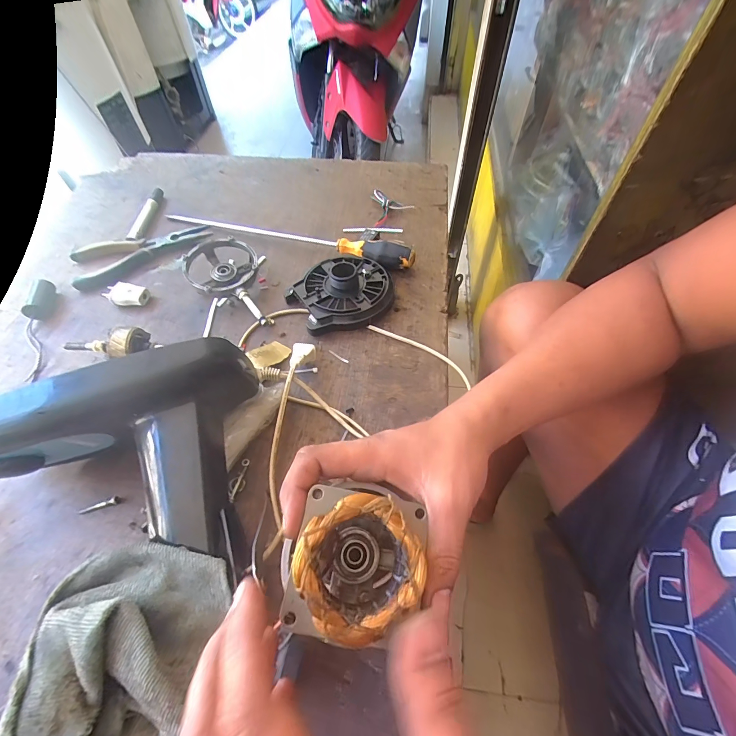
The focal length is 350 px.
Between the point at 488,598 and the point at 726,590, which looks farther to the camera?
the point at 488,598

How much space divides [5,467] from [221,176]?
22.09 inches

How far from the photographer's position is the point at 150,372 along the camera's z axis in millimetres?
253

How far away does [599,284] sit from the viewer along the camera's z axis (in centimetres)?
31.9

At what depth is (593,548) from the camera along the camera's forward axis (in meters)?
0.396

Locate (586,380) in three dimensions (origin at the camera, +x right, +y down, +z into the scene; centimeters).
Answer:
(17.8, 1.0, 28.3)

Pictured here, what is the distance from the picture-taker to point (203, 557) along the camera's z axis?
239 millimetres

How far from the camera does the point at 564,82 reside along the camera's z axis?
48.4 cm

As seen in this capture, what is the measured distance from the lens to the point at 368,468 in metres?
0.222

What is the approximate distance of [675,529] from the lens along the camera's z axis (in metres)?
0.330

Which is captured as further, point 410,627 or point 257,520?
point 257,520

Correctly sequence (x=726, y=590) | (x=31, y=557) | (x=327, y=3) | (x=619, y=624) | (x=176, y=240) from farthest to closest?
1. (x=327, y=3)
2. (x=176, y=240)
3. (x=619, y=624)
4. (x=31, y=557)
5. (x=726, y=590)

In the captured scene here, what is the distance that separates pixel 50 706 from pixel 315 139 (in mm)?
1824

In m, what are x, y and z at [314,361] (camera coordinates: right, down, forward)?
(-0.060, -0.007, 0.393)

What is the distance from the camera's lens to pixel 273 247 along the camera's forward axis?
515 millimetres

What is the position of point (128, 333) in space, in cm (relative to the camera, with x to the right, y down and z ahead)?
(-25.1, -3.6, 36.6)

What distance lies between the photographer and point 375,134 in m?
1.546

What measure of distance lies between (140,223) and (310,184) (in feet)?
0.927

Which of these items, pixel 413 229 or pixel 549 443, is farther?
pixel 413 229

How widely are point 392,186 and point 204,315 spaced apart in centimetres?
39.1

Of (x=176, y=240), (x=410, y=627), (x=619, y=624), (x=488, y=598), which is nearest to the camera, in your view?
(x=410, y=627)

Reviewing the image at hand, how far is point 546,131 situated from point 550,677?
3.578 ft

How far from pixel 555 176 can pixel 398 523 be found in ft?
2.459
